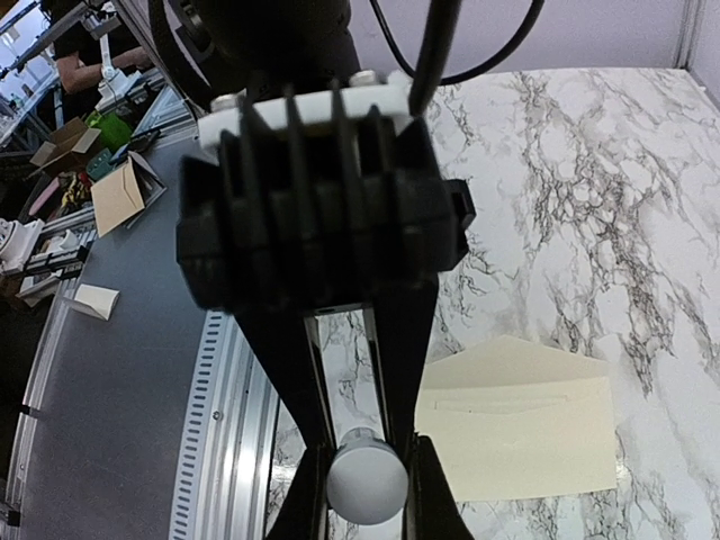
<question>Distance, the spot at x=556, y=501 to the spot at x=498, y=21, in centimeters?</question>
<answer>69.2 cm or so.</answer>
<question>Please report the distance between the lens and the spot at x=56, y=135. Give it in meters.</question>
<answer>Roughly 2.228 m.</answer>
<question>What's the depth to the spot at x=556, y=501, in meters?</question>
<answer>Close to 0.272 m.</answer>
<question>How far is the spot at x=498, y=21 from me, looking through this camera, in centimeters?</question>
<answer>About 54.3 cm from the camera.</answer>
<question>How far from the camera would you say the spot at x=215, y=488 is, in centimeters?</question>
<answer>It's roughly 36.7 cm from the lens.</answer>
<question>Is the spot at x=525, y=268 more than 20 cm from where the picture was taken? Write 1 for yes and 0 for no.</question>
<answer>1</answer>
